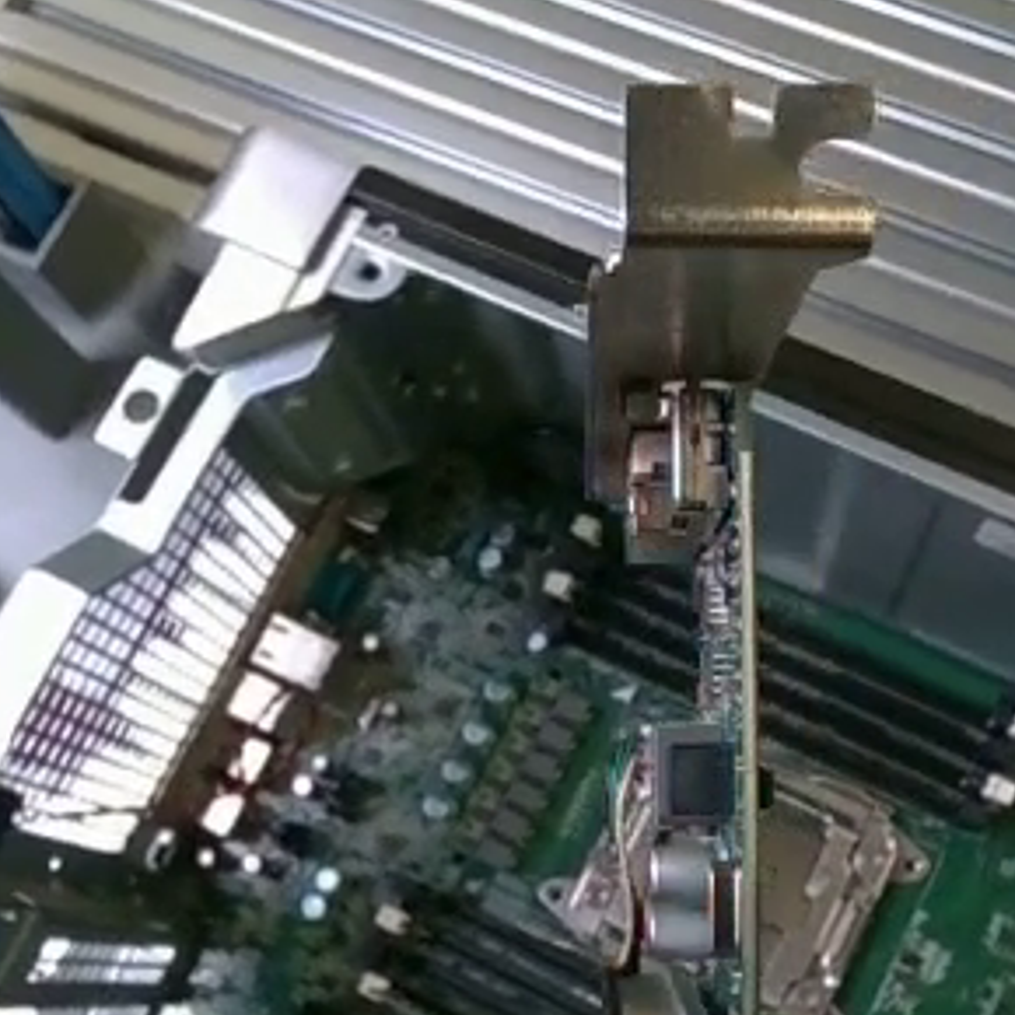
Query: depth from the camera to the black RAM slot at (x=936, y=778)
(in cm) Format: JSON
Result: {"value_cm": 41.9}
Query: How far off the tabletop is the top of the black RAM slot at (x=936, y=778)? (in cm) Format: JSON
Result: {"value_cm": 2.7}
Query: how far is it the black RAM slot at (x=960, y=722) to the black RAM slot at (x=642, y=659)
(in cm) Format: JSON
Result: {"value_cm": 10.0}
